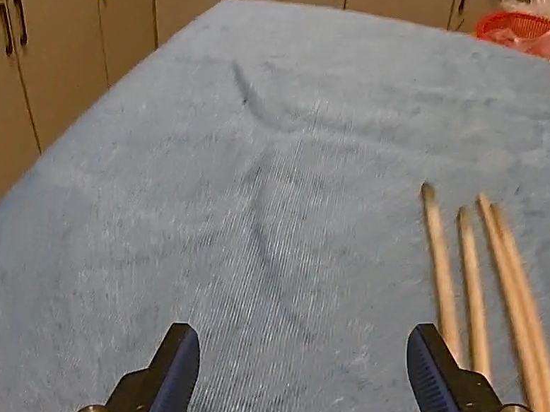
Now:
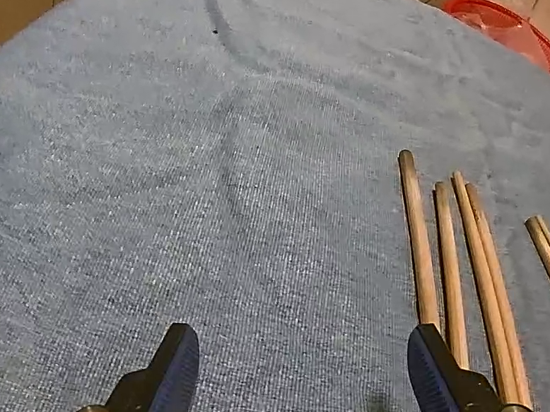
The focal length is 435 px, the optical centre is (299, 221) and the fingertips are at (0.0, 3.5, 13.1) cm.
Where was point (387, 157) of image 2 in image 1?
[410, 192]
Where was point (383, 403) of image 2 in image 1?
out of view
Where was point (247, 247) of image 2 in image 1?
[277, 290]
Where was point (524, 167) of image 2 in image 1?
out of view
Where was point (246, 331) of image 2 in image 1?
[275, 360]
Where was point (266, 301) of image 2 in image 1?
[293, 334]
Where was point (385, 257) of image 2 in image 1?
[406, 284]
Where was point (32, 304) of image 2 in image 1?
[95, 351]
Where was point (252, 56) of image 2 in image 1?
[278, 118]
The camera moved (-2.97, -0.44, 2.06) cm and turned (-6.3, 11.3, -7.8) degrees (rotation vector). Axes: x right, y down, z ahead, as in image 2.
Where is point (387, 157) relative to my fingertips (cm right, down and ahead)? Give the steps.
In image 1: (410, 192)
Lens distortion: small
Without the rotation = (410, 192) rotated by (6.3, -11.3, 7.8) degrees = (329, 154)
Shift in x = 329 - 387 = -58 px
Pixels from centre = 329 - 299 = 30 px
Depth = (focal length * move right - pixels from centre * move ahead) / shift = (435 * (-2.97) - 30 * 2.06) / (-58) = (-1291.95 - 61.8) / (-58) = -1353.75 / (-58) = 23.3 cm
Right of the camera = (x - centre x) * depth / focal length = (387 - 299) * 23.3 / 435 = 4.7 cm
Down from the camera = (y - centre y) * depth / focal length = (157 - 221) * 23.3 / 435 = -3.4 cm
Offset = (right, down, depth) - fingertips = (4.7, -3.4, 23.3) - (0.0, 3.5, 13.1) = (4.7, -6.9, 10.2) cm
Would closing now pinch that exact spot? no
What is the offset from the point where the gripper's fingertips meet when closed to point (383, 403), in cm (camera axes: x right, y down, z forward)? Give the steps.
In image 1: out of view, so can't triangulate
Depth ~ 13.9 cm
Right of the camera ~ 2.9 cm
Down from the camera ~ 6.3 cm
Offset = (right, down, depth) - fingertips = (2.9, 6.3, 13.9) - (0.0, 3.5, 13.1) = (2.9, 2.8, 0.8) cm
Would closing now pinch that exact spot? no
